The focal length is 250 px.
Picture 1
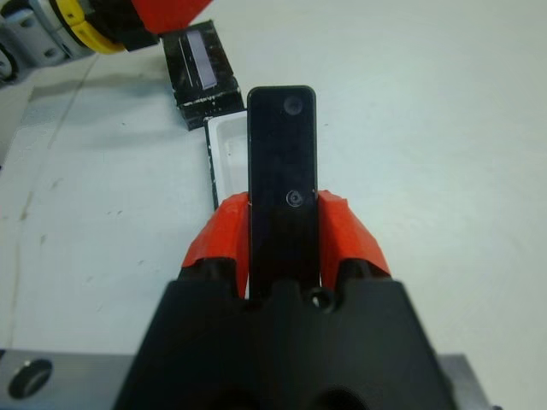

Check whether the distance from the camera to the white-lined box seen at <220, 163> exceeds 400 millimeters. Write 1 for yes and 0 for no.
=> 0
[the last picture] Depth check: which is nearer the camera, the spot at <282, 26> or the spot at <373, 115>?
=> From the camera's viewpoint, the closer of the spot at <282, 26> and the spot at <373, 115> is the spot at <373, 115>.
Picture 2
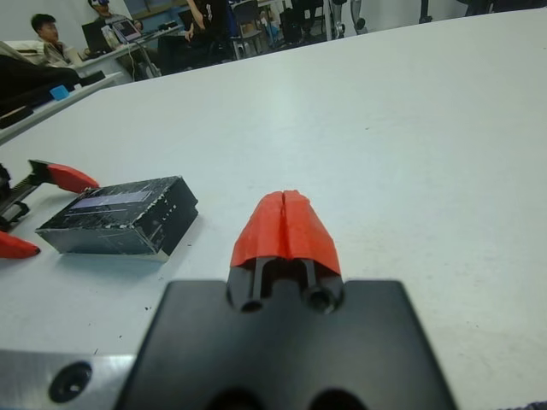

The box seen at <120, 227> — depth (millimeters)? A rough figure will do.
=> The box seen at <120, 227> sits 153 millimeters from the camera.
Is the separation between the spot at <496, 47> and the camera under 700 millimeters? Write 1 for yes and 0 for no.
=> 1
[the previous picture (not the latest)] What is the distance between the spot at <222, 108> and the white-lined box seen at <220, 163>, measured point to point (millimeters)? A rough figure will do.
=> Between the spot at <222, 108> and the white-lined box seen at <220, 163>, the distance is 66 millimeters.
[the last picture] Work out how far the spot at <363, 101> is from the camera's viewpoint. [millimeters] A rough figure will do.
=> The estimated depth of the spot at <363, 101> from the camera is 269 millimeters.
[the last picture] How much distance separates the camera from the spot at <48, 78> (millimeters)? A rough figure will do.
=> Along the camera's viewing axis, the spot at <48, 78> is 815 millimeters out.
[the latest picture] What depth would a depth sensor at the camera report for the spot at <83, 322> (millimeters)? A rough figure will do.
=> The estimated depth of the spot at <83, 322> from the camera is 147 millimeters.
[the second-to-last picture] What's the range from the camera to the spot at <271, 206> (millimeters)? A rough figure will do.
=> In camera coordinates, the spot at <271, 206> has a depth of 107 millimeters.
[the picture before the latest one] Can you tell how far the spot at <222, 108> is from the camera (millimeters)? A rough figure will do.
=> The distance between the camera and the spot at <222, 108> comes out to 215 millimeters.
